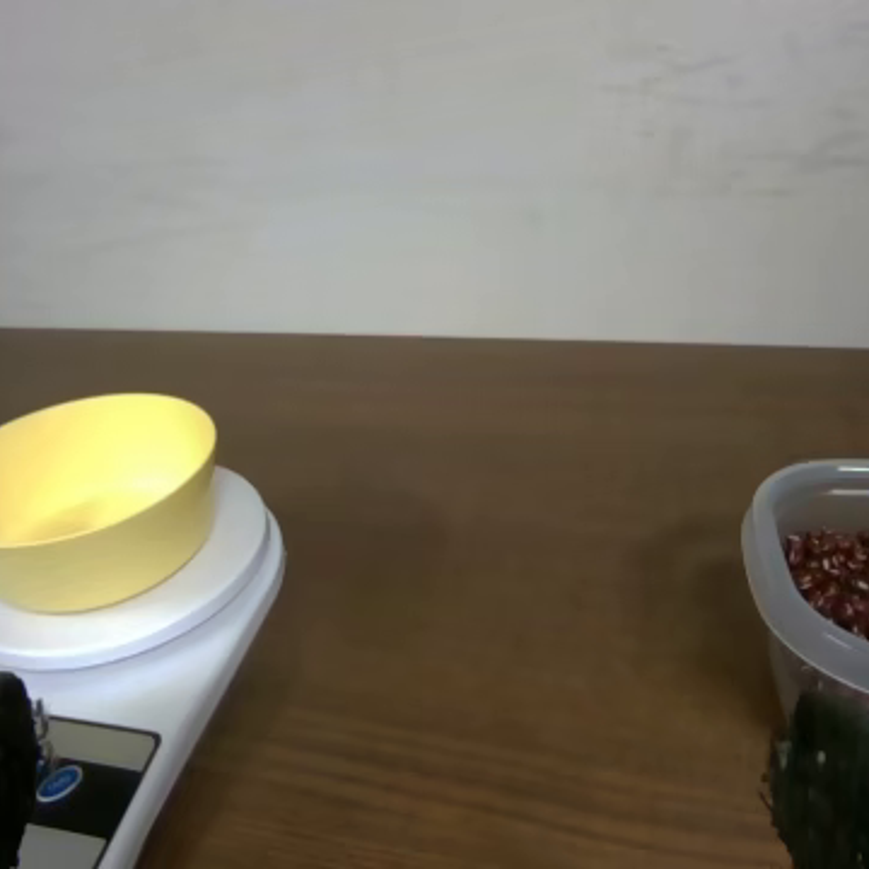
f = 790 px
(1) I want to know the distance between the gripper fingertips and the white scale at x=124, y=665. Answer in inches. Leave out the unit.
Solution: 10
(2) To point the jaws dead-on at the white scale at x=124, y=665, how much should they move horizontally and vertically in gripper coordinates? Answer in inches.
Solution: left by 5 and down by 6
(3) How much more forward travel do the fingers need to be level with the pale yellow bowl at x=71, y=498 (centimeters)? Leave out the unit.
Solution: 26
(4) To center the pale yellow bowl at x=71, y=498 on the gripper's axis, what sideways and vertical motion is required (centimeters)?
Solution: left by 17 and down by 12
